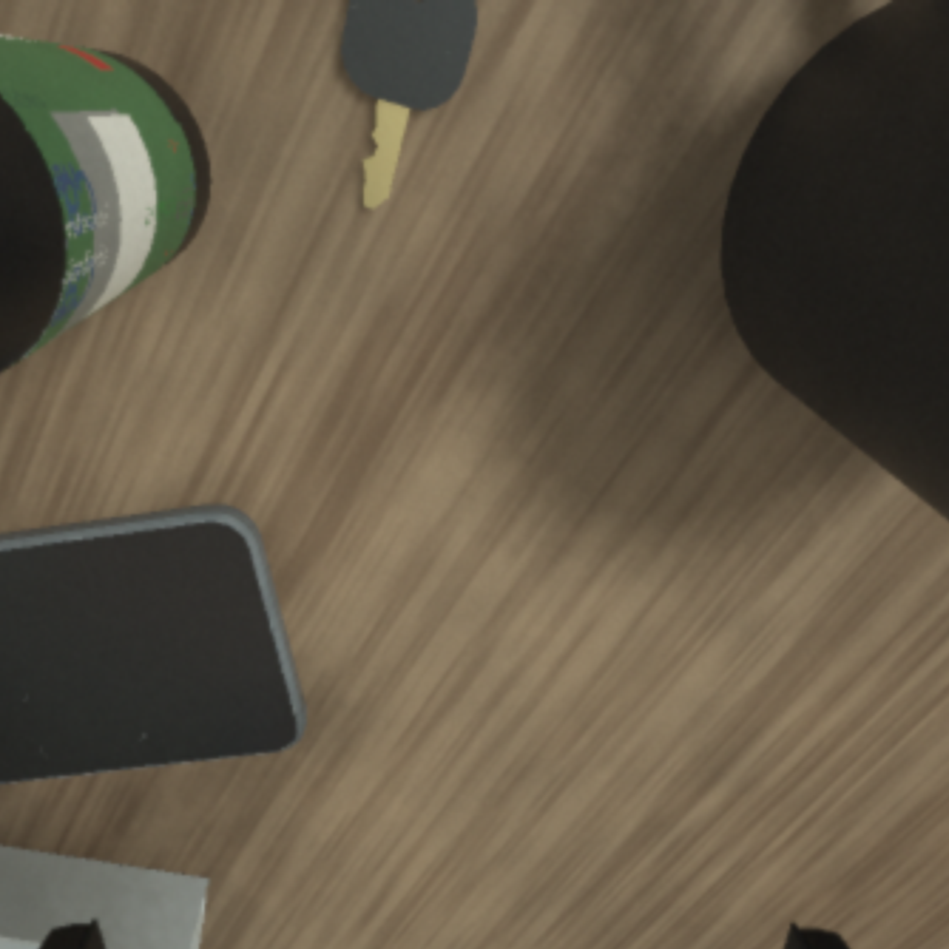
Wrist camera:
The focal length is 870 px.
Cam view up-or-down from the tool axis for the key at (404, 69)	Up.
fingers-to-mug at (939, 262) vertical offset, gripper frame	Up 78 mm.
the key at (404, 69) offset left or right of the fingertips	Left 8 mm.
claw tip to the phone at (4, 657) distance	169 mm.
left or right from the fingertips to the mug at (939, 262)	Right.
sideways offset of the point at (186, 623) from fingertips	Left 66 mm.
